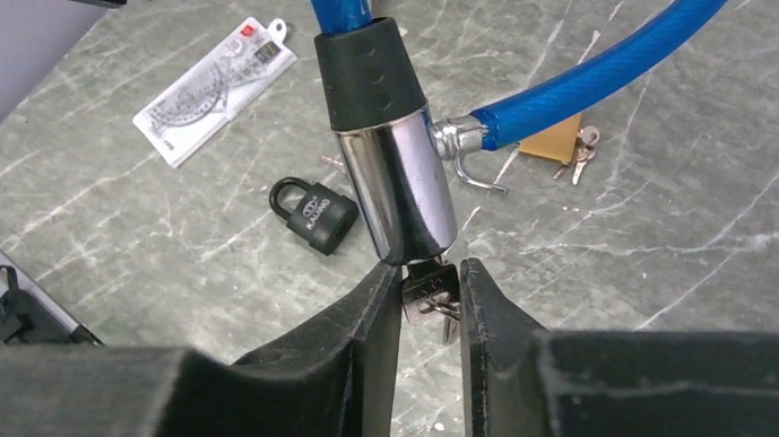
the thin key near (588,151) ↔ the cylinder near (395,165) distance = 39 cm.
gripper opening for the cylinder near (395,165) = 2 cm.
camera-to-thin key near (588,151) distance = 48 cm.
